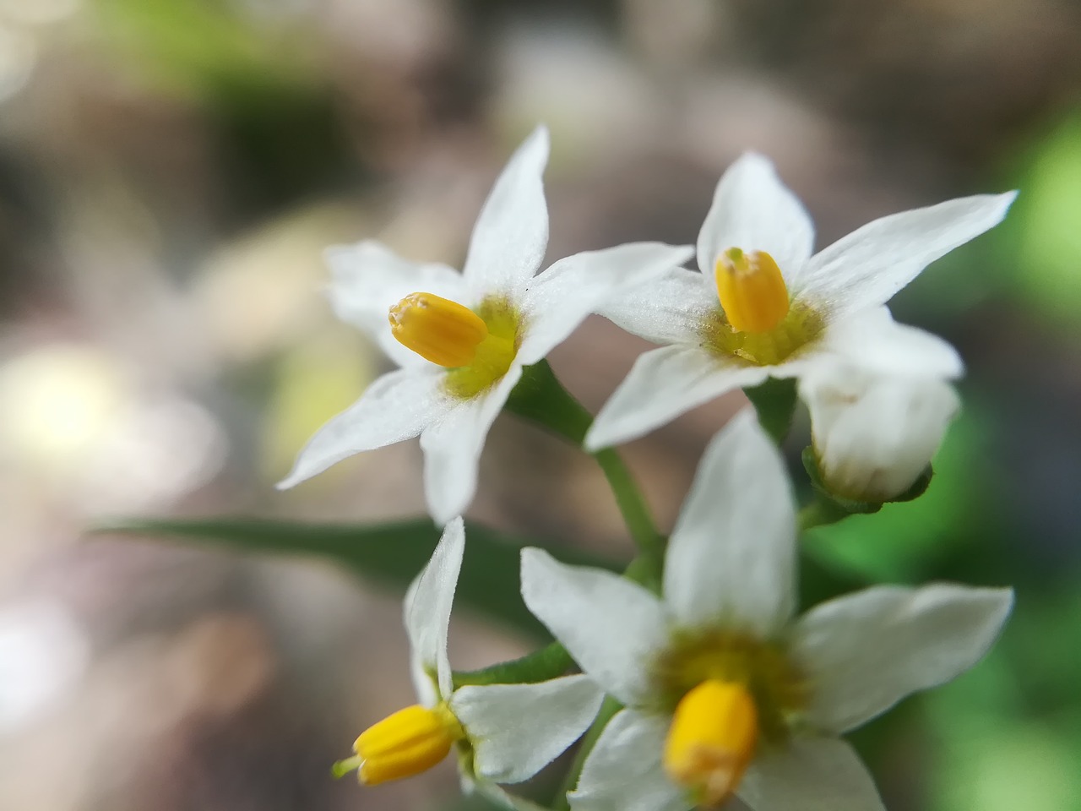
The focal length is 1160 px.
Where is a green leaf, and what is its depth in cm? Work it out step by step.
Location: (375, 556)
Opposite edges: (95, 530), (609, 564)
Apparent size = sqrt((609 - 95)**2 + (564 - 530)**2) = 515 px
True size ~ 1.2 cm
Distance from the camera = focal length * true size / apparent size = 1160 * 1.2 / 515 = 2.7 cm
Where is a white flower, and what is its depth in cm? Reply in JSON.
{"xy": [780, 300], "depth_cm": 2.1}
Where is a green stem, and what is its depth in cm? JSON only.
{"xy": [574, 427], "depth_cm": 2.4}
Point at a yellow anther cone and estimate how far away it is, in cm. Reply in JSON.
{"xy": [405, 744], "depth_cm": 2.2}
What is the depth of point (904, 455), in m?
0.02
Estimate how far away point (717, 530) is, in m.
0.02
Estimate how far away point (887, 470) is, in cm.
2.0
